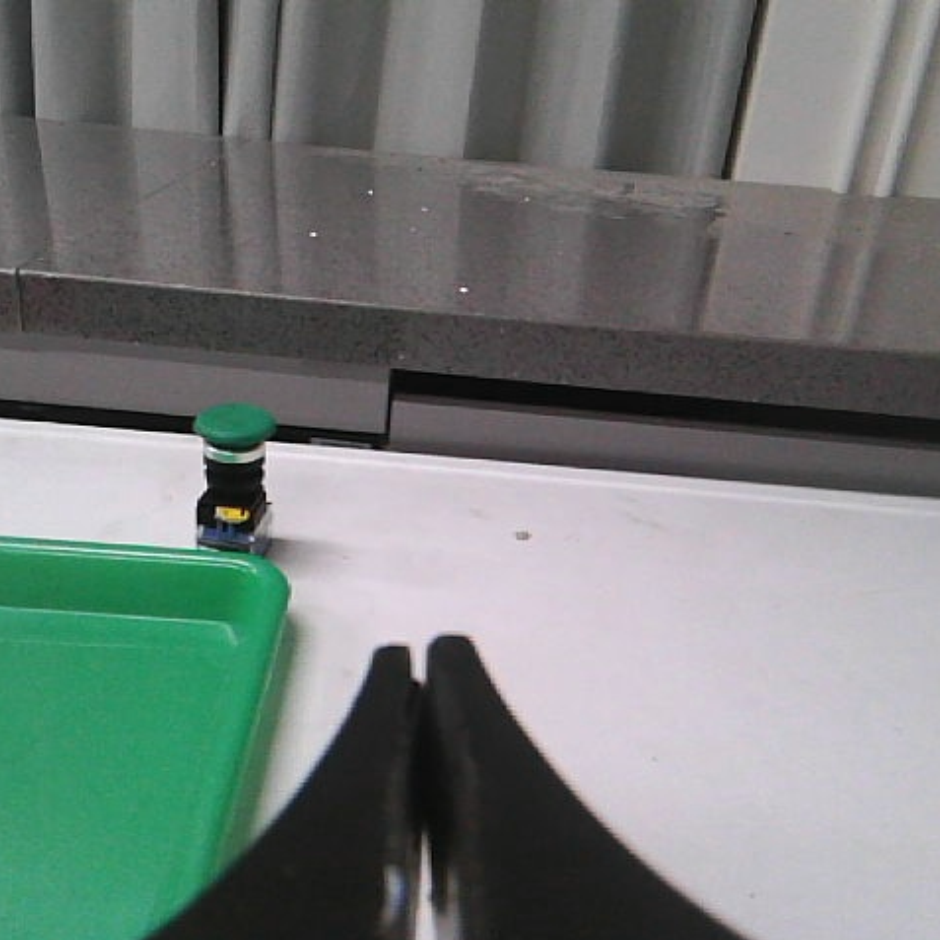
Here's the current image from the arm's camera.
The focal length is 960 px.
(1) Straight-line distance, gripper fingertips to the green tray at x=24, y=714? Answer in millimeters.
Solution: 323 mm
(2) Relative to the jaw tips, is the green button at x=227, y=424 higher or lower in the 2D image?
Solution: higher
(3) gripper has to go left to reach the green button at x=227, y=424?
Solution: yes
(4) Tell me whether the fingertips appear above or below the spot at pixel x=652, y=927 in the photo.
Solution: above
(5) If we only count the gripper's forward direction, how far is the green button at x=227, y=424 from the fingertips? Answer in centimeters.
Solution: 34.4 cm
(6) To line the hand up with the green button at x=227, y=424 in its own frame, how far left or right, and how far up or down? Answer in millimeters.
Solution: 93 mm left and 80 mm down
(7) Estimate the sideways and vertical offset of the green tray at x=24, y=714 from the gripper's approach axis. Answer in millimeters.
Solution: 158 mm left and 163 mm down
